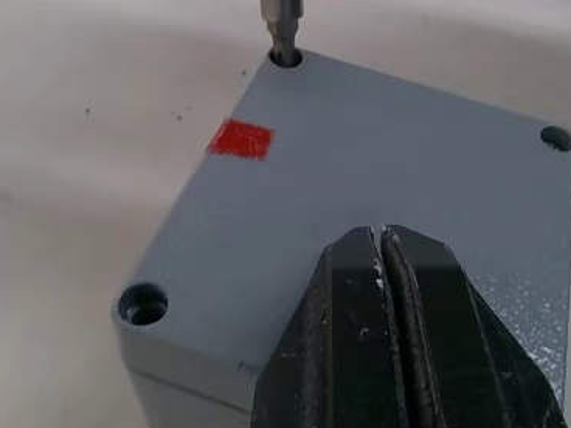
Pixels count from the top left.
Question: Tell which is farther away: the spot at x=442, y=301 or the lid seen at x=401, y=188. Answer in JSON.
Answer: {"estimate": "lid seen at x=401, y=188"}

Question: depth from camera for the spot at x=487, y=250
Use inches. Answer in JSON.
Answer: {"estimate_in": 4.1}

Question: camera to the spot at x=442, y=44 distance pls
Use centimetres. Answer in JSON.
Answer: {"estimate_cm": 22.4}

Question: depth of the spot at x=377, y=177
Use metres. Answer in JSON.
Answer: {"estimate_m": 0.116}

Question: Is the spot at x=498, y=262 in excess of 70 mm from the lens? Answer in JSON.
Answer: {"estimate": true}

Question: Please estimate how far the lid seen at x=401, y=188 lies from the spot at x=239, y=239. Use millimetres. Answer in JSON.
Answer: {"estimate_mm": 32}

